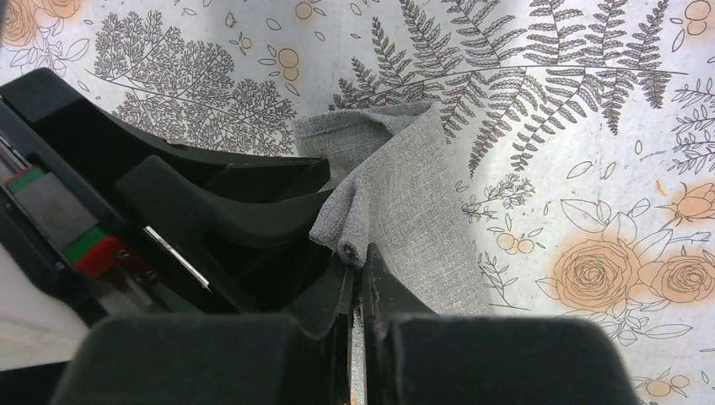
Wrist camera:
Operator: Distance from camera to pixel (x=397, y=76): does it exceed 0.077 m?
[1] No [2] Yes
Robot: 2
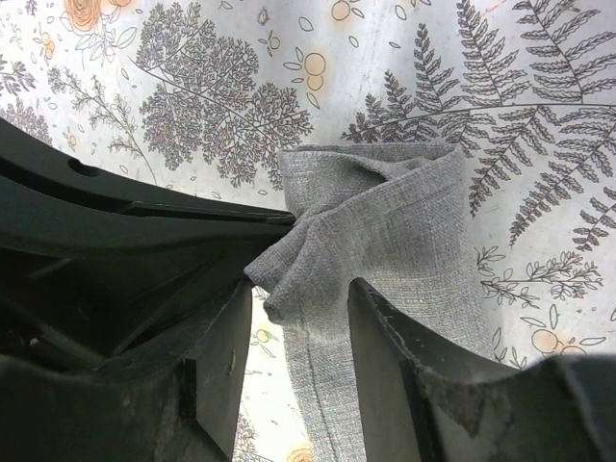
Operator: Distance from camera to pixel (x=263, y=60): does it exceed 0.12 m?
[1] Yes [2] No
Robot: 1
